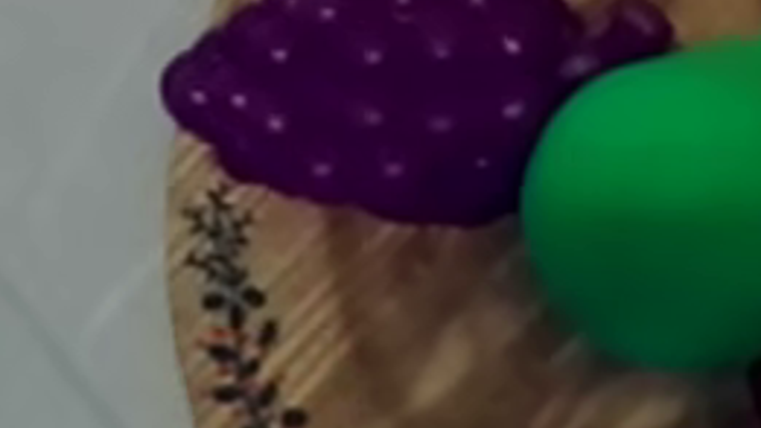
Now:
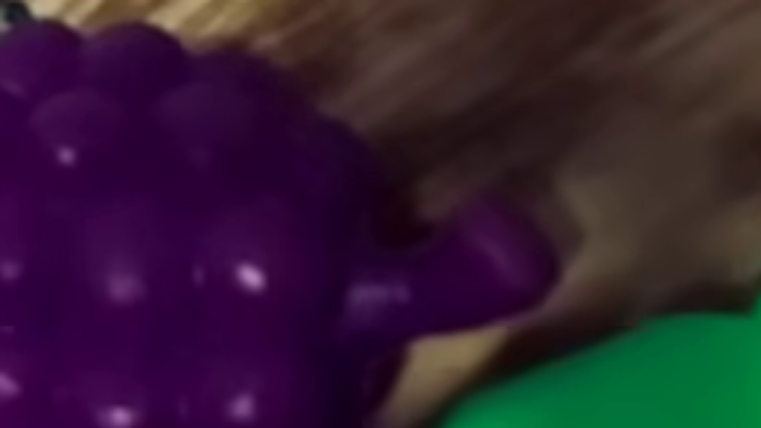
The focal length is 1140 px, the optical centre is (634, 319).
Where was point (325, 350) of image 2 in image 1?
[554, 78]
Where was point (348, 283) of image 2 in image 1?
[560, 59]
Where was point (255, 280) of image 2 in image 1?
[513, 42]
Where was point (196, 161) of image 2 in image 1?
out of view
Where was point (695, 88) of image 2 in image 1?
out of view
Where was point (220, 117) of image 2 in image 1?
out of view
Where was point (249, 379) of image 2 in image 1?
[515, 92]
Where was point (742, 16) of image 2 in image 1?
out of view
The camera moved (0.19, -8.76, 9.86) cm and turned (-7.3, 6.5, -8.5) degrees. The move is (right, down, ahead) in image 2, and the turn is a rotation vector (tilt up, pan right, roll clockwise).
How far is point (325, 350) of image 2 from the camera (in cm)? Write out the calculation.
In image 1: (554, 78)
Lens distortion: too large to triangulate
Depth: about 12.6 cm
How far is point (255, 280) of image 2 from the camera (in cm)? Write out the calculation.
In image 1: (513, 42)
Lens distortion: too large to triangulate
Depth: about 12.1 cm
